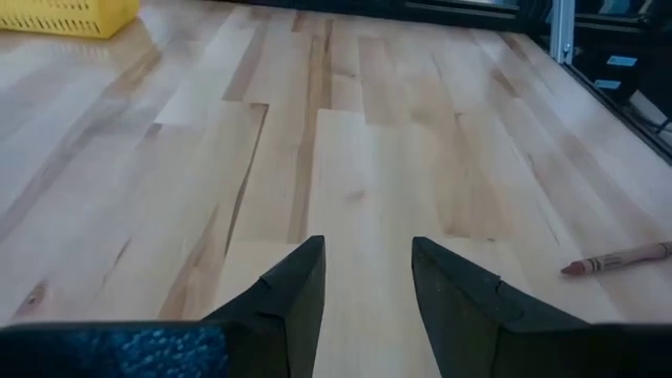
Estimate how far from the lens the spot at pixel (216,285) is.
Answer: The spot at pixel (216,285) has a depth from the camera of 17.7 centimetres.
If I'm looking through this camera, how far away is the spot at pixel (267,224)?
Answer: The depth of the spot at pixel (267,224) is 20.9 centimetres.
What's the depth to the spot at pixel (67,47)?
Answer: Measured from the camera, the spot at pixel (67,47) is 34.7 centimetres away.
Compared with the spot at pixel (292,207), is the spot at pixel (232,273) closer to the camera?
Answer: Yes.
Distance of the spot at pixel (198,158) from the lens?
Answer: The spot at pixel (198,158) sits 24.7 centimetres from the camera.
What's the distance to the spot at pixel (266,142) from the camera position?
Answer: The camera sees the spot at pixel (266,142) at a depth of 26.7 centimetres.
